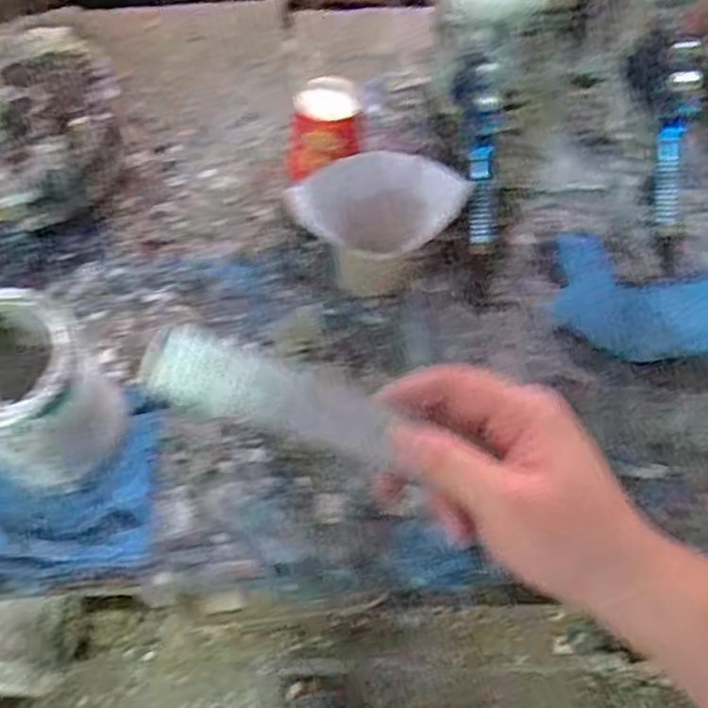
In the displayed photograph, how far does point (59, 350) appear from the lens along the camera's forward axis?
1.643ft

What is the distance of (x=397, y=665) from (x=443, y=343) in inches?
38.08

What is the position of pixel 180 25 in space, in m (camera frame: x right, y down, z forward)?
(-0.200, -0.378, 0.829)

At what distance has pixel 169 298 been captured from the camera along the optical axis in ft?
2.193

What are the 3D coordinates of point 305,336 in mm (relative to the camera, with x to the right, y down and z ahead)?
(-44, -16, 646)

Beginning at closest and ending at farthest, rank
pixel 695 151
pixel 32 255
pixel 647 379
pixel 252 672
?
pixel 647 379
pixel 32 255
pixel 695 151
pixel 252 672

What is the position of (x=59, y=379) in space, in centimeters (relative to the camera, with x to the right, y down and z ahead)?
(-20.0, 1.7, 49.0)

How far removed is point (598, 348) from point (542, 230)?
0.137m

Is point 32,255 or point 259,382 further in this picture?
point 32,255

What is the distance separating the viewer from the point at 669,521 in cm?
57.5

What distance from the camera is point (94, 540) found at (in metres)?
0.565

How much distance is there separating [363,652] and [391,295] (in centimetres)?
96.2

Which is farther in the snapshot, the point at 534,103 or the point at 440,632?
the point at 440,632

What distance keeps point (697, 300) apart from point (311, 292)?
1.093 feet

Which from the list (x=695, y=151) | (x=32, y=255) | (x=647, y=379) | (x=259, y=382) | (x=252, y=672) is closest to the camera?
(x=259, y=382)

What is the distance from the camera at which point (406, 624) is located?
1.422 m

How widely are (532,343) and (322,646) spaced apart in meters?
0.969

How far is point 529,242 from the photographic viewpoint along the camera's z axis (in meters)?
0.677

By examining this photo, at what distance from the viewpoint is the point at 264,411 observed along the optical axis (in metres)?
0.345

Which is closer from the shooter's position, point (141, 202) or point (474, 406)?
point (474, 406)

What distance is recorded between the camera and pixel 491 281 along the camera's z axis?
66.0 cm

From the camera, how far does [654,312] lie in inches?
23.98

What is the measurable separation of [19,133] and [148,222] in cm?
13.5
